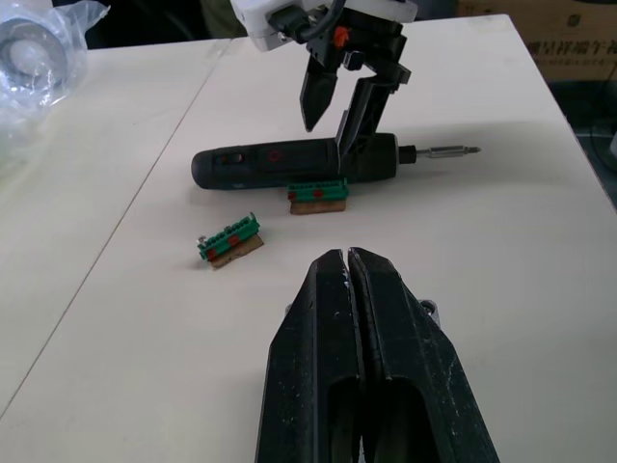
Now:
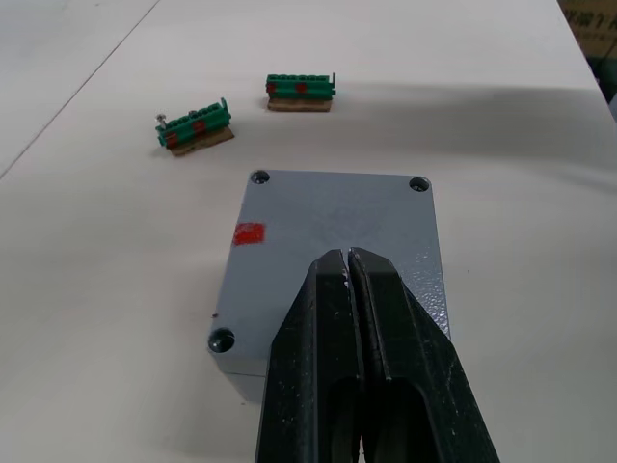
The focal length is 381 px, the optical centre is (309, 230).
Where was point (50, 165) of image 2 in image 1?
[111, 284]
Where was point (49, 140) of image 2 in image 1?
[108, 260]
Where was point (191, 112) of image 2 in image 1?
[226, 228]
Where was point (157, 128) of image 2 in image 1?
[199, 246]
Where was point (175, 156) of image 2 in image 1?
[215, 268]
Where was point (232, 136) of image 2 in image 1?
[262, 243]
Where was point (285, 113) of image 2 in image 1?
[306, 216]
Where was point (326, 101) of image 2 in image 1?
[341, 202]
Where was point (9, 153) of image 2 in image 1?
[76, 276]
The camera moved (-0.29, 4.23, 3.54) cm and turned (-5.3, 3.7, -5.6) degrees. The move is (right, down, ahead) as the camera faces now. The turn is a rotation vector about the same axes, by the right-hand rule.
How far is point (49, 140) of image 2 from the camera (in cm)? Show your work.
Same point in image 1: (108, 260)
Lens distortion: small
Without the rotation = (108, 260) rotated by (5.3, -3.7, 5.6) degrees = (75, 203)
Disparity in y = 203 - 140 = 63 px
Pixels from centre = 203 - 230 = -27 px
Depth = (focal length * move down - pixels from centre * move ahead) / disparity = (381 * 4.23 - (-27) * 3.54) / 63 = (1611.63 - (-95.58)) / 63 = 1707.21 / 63 = 27.1 cm
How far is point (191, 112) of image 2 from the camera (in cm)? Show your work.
Same point in image 1: (226, 228)
Lens distortion: small
Without the rotation = (226, 228) rotated by (5.3, -3.7, 5.6) degrees = (202, 183)
Disparity in y = 183 - 112 = 71 px
Pixels from centre = 183 - 230 = -47 px
Depth = (focal length * move down - pixels from centre * move ahead) / disparity = (381 * 4.23 - (-47) * 3.54) / 71 = (1611.63 - (-166.38)) / 71 = 1778.01 / 71 = 25.0 cm
